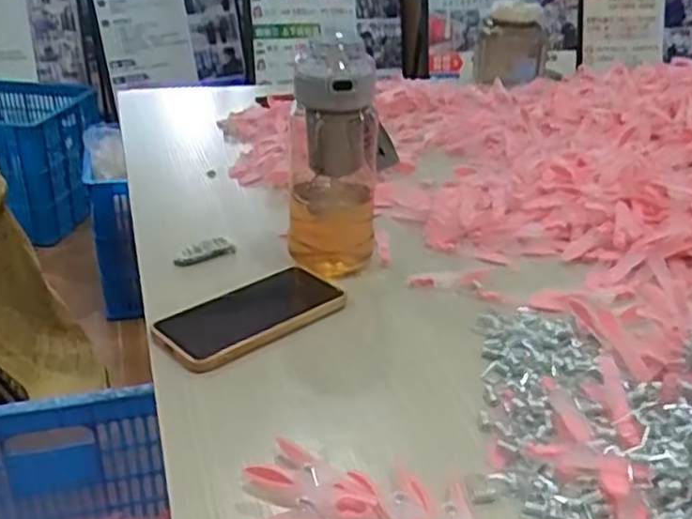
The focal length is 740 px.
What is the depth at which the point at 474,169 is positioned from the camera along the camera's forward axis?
93.7cm

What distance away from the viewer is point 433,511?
0.43 meters

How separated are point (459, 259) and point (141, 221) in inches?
17.67

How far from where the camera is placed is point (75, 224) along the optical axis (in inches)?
92.16

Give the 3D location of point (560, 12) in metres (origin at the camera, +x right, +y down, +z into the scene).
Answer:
(0.746, -0.860, 2.606)

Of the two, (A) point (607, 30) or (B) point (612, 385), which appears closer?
(B) point (612, 385)

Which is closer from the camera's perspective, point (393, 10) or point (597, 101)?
point (597, 101)

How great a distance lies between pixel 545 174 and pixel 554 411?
15.55 inches

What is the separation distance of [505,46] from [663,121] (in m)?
0.38

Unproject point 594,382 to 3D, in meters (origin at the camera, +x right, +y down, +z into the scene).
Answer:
(0.187, 0.092, 0.557)

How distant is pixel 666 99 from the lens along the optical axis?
41.82 inches

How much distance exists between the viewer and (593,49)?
2.69 metres

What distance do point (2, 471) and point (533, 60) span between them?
41.11 inches

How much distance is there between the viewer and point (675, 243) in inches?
28.28

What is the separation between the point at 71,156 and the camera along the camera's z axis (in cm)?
222.1

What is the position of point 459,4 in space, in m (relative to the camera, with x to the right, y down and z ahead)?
(0.393, -0.884, 2.588)

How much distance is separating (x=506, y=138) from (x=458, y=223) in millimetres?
288

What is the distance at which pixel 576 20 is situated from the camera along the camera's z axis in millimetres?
2617

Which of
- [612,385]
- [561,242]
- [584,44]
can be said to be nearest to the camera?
[612,385]

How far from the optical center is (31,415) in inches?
40.74

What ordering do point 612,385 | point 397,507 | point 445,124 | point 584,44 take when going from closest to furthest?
point 397,507, point 612,385, point 445,124, point 584,44

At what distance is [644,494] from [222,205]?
604mm
